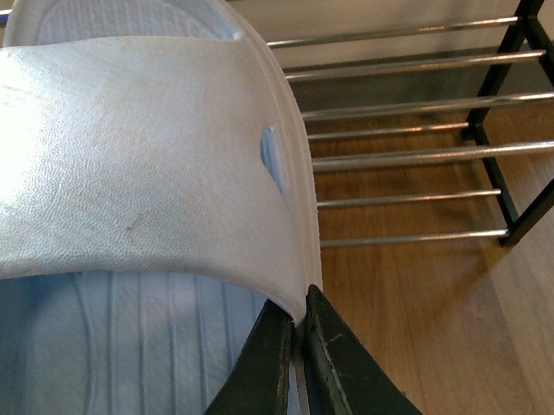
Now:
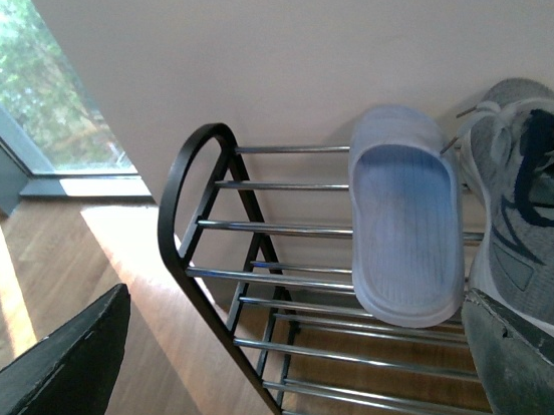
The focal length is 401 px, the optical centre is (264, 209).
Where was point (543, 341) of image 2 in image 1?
on the gripper
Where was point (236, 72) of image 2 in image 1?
out of view
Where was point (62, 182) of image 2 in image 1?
out of view
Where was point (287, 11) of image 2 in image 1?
out of view
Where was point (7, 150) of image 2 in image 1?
out of view
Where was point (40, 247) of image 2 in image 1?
out of view
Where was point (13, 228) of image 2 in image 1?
out of view
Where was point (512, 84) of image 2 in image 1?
out of view
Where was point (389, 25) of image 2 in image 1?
out of view
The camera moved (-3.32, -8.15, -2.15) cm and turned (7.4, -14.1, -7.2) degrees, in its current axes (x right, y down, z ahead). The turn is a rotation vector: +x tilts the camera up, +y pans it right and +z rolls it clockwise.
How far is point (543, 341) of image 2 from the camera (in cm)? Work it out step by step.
In image 1: it moves with the camera, so can't triangulate
Depth: about 7.8 cm
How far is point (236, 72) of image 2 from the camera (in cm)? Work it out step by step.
In image 1: out of view, so can't triangulate
Depth: about 43.5 cm
